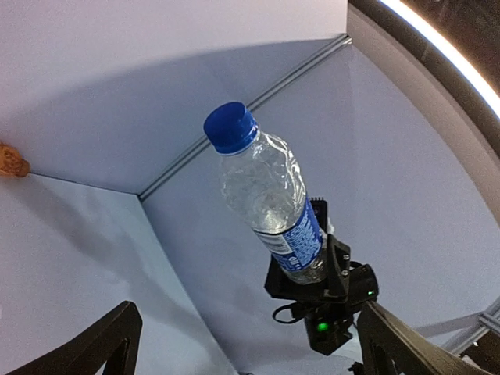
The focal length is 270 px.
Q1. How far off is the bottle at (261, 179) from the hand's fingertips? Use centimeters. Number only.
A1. 9.5

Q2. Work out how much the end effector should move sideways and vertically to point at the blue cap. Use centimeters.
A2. left by 1.0, then up by 5.3

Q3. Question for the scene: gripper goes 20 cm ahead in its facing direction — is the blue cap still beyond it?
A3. no

